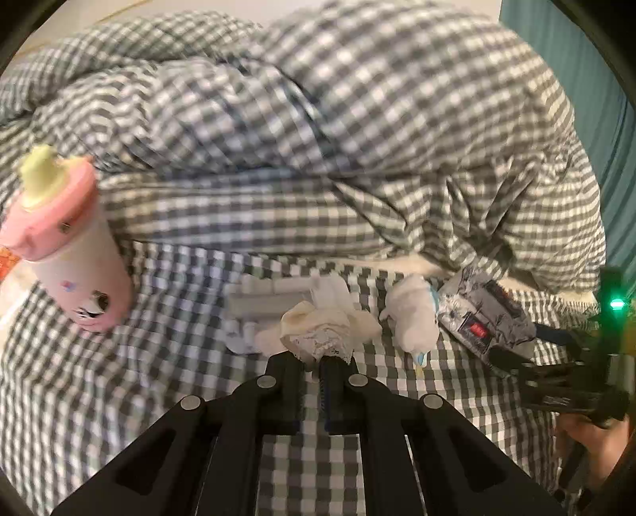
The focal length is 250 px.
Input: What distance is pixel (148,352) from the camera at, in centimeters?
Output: about 15.7 centimeters
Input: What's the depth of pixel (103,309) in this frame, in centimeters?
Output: about 14.9 centimeters
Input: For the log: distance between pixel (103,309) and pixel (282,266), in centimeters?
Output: about 17.2 centimeters
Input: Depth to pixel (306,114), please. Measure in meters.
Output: about 0.148 meters
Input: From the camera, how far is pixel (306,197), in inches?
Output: about 8.7 inches
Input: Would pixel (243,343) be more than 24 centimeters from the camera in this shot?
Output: nope
